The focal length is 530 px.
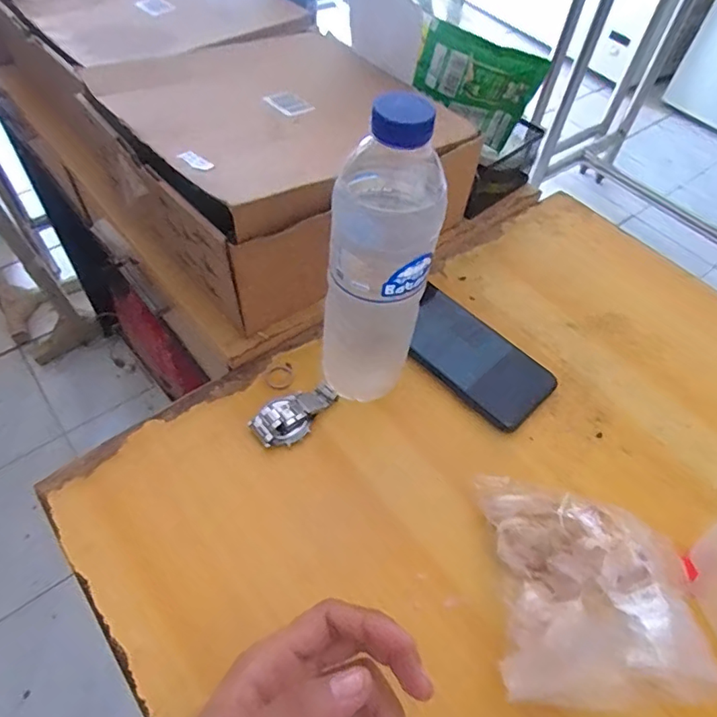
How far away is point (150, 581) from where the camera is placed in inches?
13.06

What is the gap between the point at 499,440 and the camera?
40.3 centimetres

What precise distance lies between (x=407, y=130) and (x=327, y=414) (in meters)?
0.23

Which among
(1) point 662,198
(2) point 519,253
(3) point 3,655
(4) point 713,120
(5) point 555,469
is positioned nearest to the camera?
(5) point 555,469

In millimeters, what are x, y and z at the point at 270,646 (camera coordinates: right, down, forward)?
(-43, 142, 259)

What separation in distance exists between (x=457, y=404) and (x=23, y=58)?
615 millimetres

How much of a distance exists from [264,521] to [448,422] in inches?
6.15

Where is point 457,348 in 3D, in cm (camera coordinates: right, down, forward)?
(8.2, -0.9, 43.9)

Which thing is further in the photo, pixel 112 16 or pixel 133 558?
pixel 112 16

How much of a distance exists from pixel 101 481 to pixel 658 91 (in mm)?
2590

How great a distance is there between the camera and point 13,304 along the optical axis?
53.30 inches

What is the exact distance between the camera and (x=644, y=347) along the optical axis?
1.559 feet

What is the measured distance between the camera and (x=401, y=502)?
0.38 m

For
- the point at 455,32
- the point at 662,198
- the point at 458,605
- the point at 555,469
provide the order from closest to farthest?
the point at 458,605 < the point at 555,469 < the point at 455,32 < the point at 662,198

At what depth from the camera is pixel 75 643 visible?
0.94 meters

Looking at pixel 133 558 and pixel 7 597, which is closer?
pixel 133 558

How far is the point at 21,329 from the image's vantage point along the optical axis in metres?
1.32

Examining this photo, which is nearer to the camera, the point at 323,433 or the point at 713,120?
the point at 323,433

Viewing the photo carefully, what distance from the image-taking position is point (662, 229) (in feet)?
5.75

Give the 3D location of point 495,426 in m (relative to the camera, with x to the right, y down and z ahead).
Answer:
(0.106, 0.052, 0.407)

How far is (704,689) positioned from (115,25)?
741 millimetres

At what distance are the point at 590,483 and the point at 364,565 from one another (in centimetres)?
18.0

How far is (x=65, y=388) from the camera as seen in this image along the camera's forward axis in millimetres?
1251
